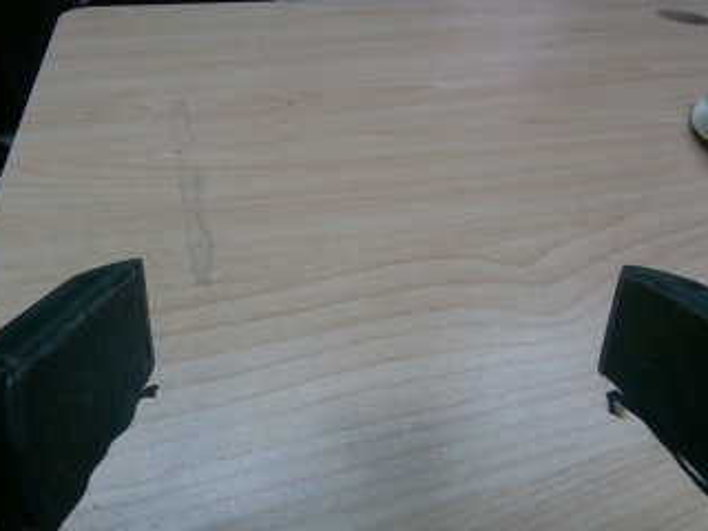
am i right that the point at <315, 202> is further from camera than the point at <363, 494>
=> Yes.
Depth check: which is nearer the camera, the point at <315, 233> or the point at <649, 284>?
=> point at <649, 284>
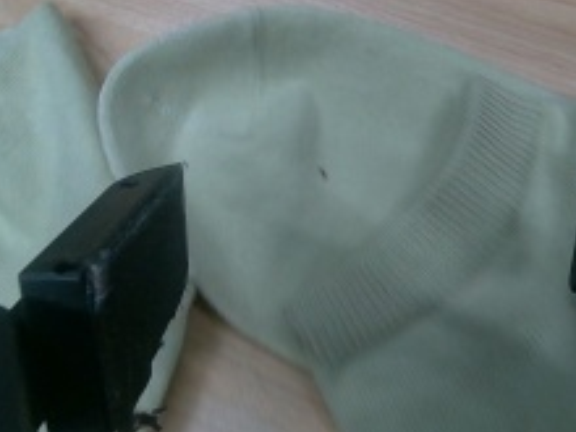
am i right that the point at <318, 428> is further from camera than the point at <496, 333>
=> Yes.
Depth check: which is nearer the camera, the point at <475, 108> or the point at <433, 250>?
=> point at <433, 250>
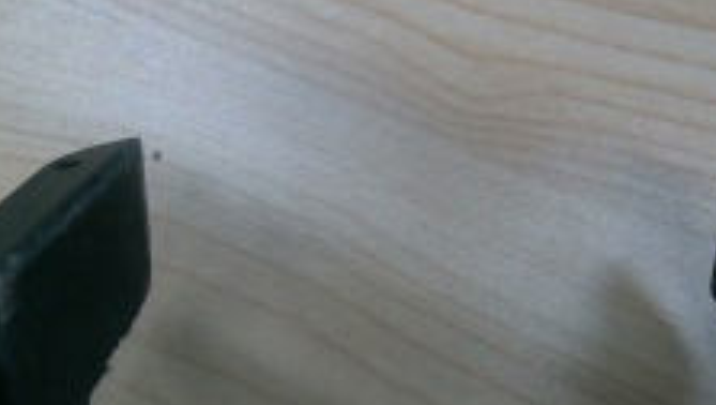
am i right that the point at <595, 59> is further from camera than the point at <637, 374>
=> Yes.
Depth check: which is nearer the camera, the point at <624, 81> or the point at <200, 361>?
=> point at <200, 361>
